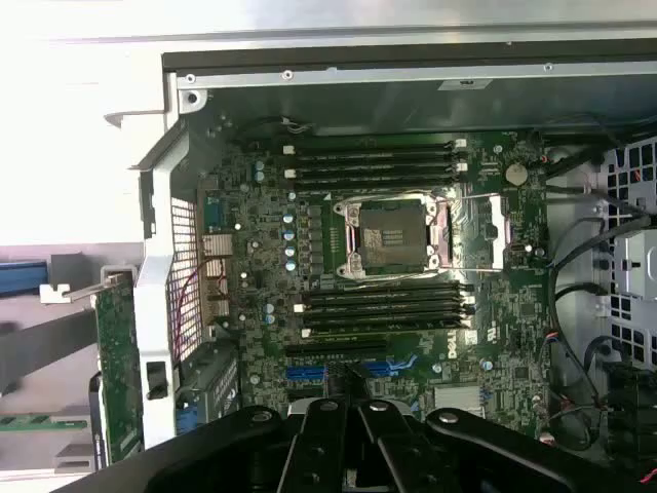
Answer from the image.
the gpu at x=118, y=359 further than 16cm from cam yep
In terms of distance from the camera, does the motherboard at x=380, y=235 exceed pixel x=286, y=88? yep
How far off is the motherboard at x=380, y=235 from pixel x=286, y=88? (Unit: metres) 0.174m
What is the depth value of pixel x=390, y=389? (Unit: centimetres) 36.5cm
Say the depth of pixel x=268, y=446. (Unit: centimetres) 9.6cm
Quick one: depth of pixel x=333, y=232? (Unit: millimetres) 358mm
